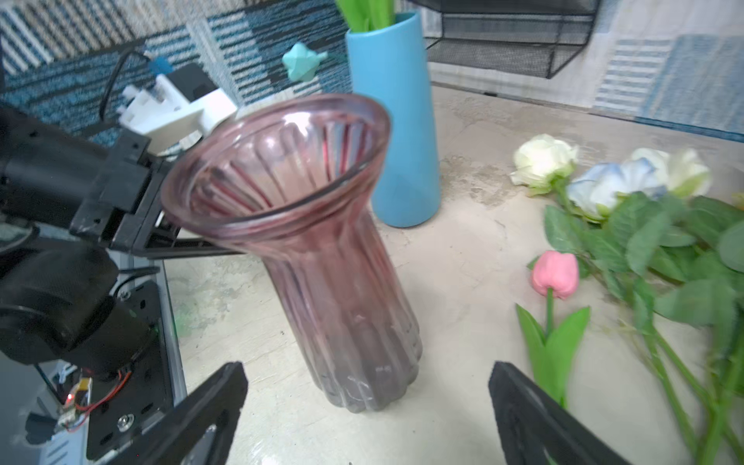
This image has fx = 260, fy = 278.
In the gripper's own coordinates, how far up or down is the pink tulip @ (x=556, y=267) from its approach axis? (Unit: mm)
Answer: Move 52mm down.
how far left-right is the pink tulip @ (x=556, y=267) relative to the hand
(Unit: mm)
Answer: My estimate is 178mm right.
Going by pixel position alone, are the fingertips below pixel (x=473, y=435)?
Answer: No.
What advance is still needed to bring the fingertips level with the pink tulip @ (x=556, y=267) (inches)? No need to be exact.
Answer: The pink tulip @ (x=556, y=267): 6in.
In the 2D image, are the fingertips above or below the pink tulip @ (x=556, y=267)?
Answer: The fingertips appear below the pink tulip @ (x=556, y=267) in the 2D image.
